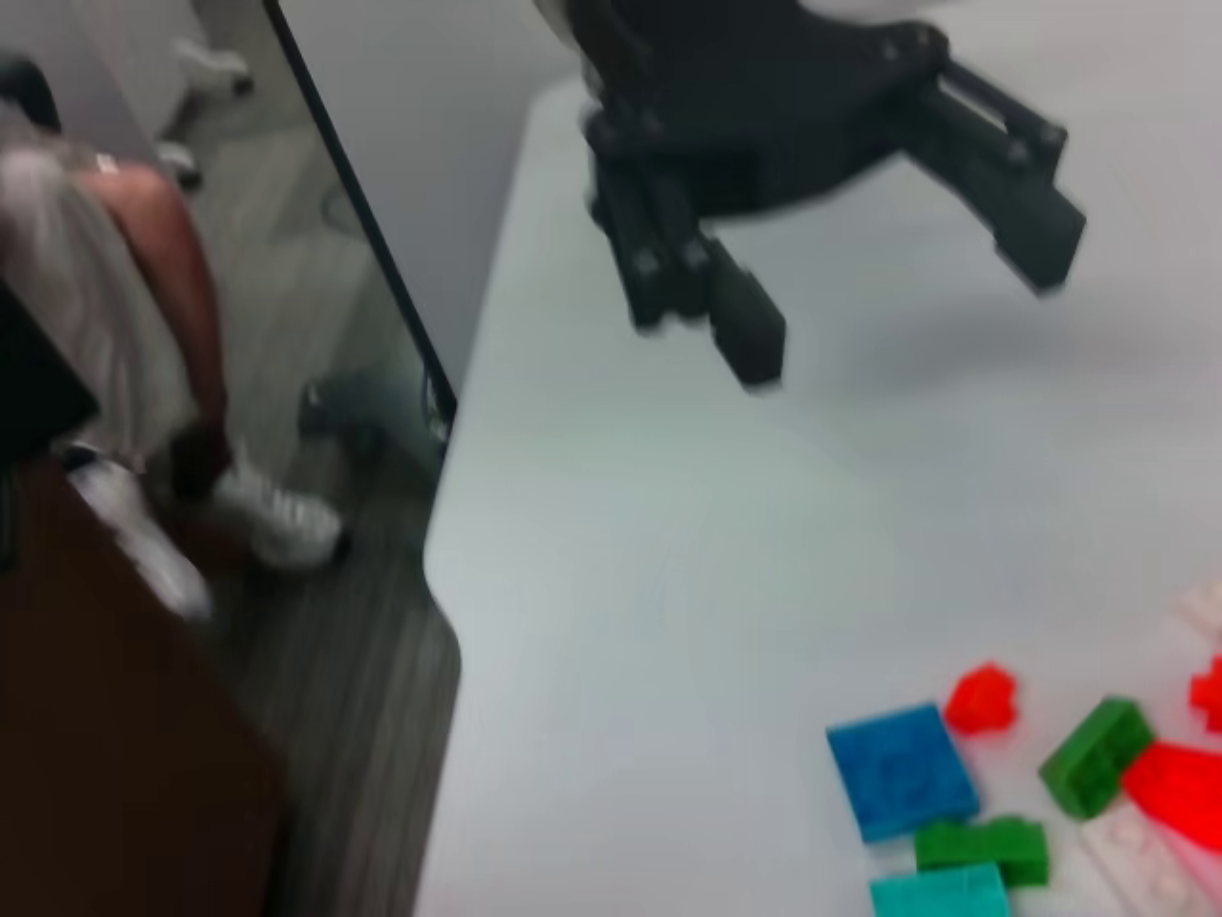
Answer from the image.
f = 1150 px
### For the blue block at pixel (905, 778), is its width over 6 centimeters? True or false?
False

### How big is the green block at pixel (1083, 772) along its longest side? In cm, please. No need to be exact. Tell me briefly.
Roughly 3 centimeters at its longest.

### Any idea how far the blue block at pixel (905, 778) is from the green block at pixel (1083, 772)? In cm, please. No need to be exact. Tell me briefly.
4 centimeters or so.

### Quick one: depth of the green block at pixel (1083, 772)? In cm, please. No need to be exact. Tell me briefly.
About 30 centimeters.

